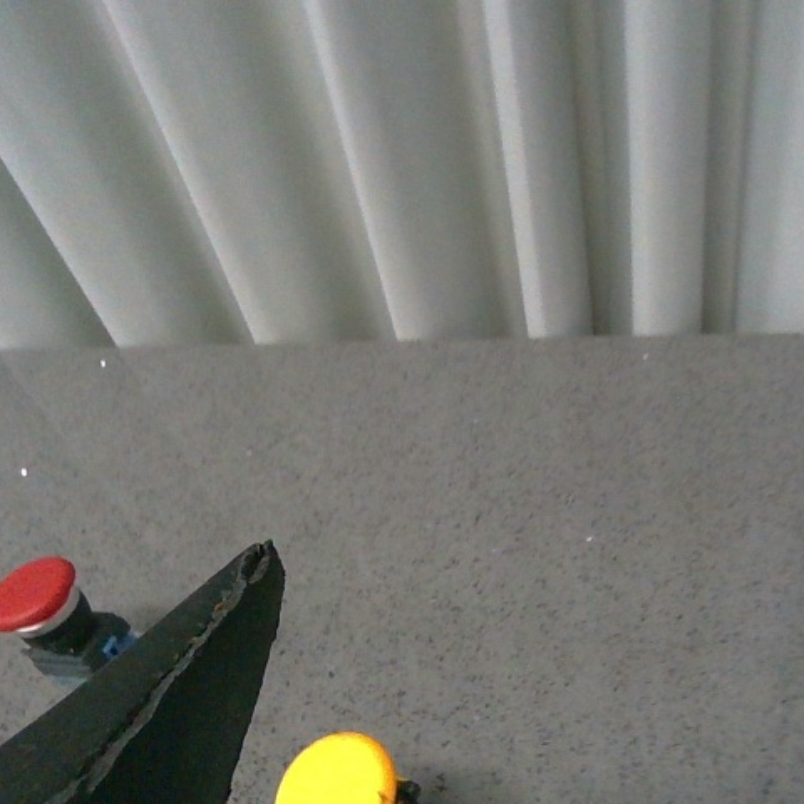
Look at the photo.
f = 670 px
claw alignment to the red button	Left by 21.2 centimeters / down by 15.4 centimeters
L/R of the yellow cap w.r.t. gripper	Left
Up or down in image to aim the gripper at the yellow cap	Down
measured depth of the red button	30.4 centimeters
